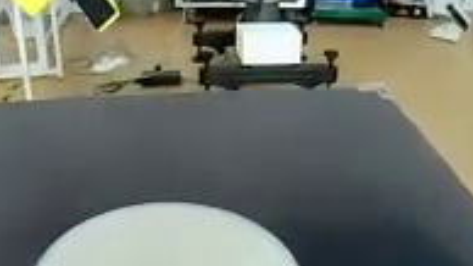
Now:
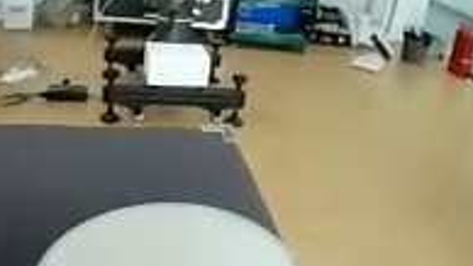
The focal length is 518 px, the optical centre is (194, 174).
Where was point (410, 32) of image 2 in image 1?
out of view
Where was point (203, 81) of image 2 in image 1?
[296, 58]
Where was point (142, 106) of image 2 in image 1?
[239, 85]
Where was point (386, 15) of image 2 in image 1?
out of view
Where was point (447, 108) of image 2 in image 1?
out of view
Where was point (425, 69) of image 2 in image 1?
out of view
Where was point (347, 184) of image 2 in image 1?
[443, 150]
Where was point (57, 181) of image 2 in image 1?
[253, 137]
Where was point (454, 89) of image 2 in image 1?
out of view
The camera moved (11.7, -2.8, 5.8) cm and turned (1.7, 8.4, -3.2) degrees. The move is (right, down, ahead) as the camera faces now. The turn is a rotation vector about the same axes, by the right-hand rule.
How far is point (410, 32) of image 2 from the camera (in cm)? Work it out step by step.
Same point in image 1: out of view, so can't triangulate
Estimated depth ≈ 386.3 cm
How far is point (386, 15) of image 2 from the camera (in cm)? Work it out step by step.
Same point in image 1: out of view, so can't triangulate
Estimated depth ≈ 424.7 cm
